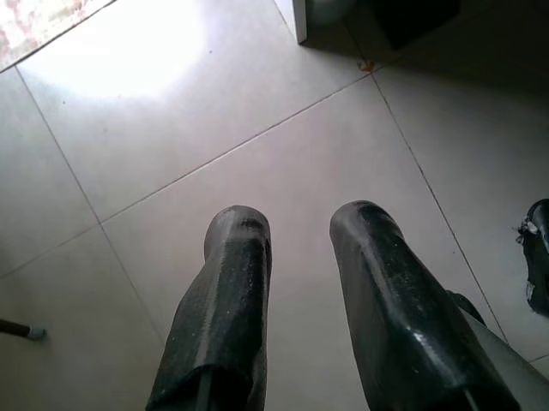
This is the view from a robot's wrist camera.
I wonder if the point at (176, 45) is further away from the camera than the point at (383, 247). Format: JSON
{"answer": true}

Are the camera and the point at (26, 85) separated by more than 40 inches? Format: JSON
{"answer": false}

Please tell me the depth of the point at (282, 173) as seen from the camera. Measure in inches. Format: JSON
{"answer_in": 25.0}

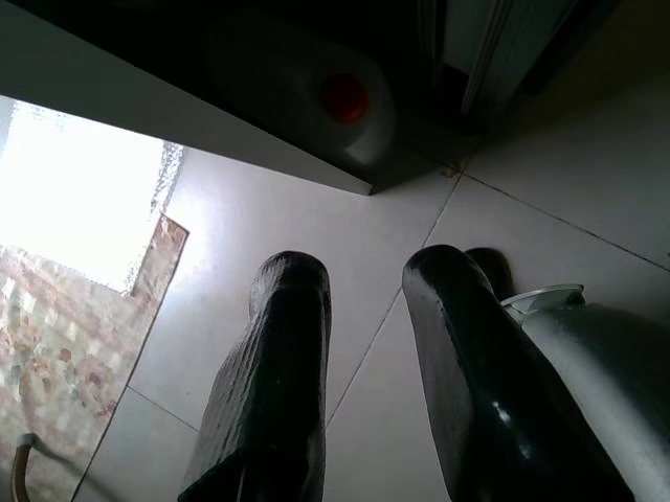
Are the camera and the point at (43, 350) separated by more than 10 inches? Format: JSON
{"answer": true}

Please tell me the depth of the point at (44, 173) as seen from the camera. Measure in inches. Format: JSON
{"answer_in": 29.7}

